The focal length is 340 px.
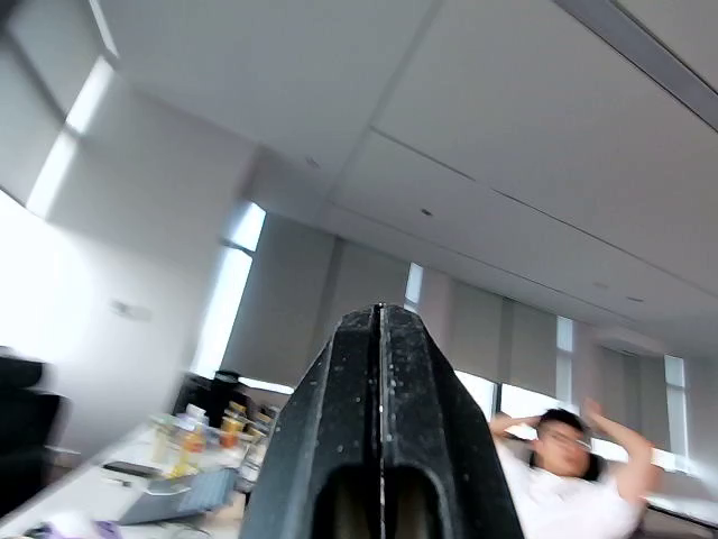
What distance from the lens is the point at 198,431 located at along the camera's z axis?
3.589 feet

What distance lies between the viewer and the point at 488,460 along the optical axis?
0.181 feet

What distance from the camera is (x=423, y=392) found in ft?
0.197

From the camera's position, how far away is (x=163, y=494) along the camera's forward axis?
89.2 cm

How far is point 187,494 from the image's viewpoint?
2.897ft

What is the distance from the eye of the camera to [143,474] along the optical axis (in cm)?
101.6

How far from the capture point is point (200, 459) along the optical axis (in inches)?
42.18

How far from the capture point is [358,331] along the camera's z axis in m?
0.072

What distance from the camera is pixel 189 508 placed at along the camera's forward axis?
817 millimetres
